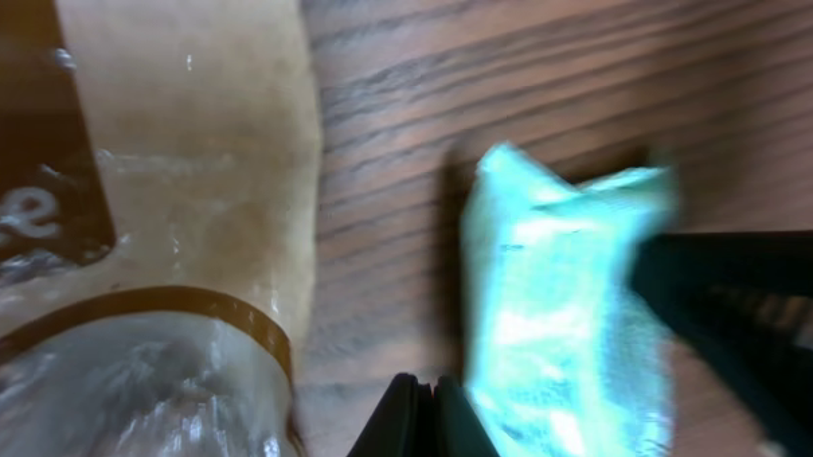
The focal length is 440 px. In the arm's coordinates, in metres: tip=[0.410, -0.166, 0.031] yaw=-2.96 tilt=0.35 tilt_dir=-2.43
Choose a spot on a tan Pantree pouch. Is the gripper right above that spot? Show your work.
Tan Pantree pouch: pixel (153, 217)
Spot straight below the gripper: (379, 320)
Error right in the picture ≈ -0.051 m
Error up in the picture ≈ 0.038 m
Picture right, in the arm's axes = (cos(yaw), sin(yaw)) = (cos(-2.96), sin(-2.96)) = (-0.984, -0.181)
Picture up, in the arm's axes = (-sin(yaw), cos(yaw)) = (0.181, -0.984)
Move = error right * picture right + error up * picture up = -0.051 * (-0.984, -0.181) + 0.038 * (0.181, -0.984) = (0.057, -0.028) m
New position = tip + move = (0.410, -0.166) + (0.057, -0.028) = (0.467, -0.194) m
Length of the move = sqrt(0.057^2 + (-0.028)^2) = 0.064 m
Lined up (within 0.02 m)? 0.064 >= 0.02, so no
